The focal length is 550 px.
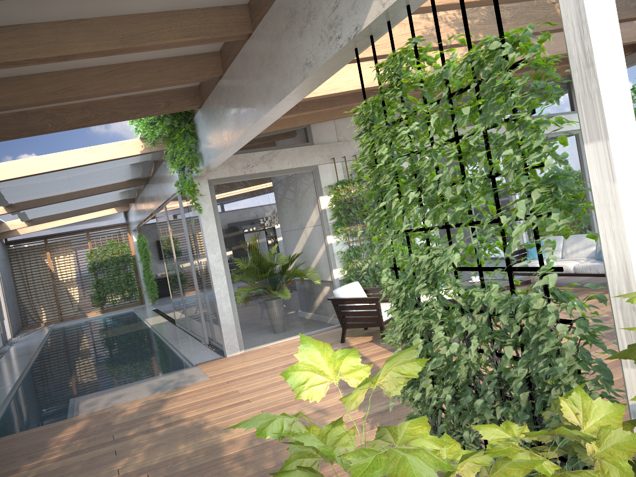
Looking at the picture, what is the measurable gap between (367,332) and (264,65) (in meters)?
4.67

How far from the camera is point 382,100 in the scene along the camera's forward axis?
3.15 m

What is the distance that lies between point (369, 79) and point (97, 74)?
10.4 feet

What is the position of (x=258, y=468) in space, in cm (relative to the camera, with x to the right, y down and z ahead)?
(-44, 169, 405)

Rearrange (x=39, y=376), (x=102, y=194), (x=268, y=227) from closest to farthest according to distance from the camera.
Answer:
(x=268, y=227), (x=39, y=376), (x=102, y=194)

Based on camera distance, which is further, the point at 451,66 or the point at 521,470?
the point at 451,66

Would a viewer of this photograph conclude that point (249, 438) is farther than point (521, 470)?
Yes

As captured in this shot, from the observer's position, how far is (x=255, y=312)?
846 centimetres

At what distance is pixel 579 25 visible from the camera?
1886 millimetres

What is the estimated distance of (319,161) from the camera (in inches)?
352

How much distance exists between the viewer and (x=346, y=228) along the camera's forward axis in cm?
894

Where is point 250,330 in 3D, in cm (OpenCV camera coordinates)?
(-103, 140, 841)

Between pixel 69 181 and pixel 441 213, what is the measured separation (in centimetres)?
1013

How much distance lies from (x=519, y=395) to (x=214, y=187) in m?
6.57

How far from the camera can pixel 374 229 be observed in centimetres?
349

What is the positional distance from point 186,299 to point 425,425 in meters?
10.4

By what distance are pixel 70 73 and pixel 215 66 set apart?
1412mm

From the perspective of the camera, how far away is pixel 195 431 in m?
5.11

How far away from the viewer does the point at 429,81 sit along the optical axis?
8.99 feet

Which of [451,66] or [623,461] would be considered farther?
[451,66]

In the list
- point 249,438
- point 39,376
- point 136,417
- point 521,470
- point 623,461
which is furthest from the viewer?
point 39,376

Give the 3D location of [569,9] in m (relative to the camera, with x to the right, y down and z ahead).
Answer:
(0.87, -0.79, 1.91)

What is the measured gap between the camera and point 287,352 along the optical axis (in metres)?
7.76
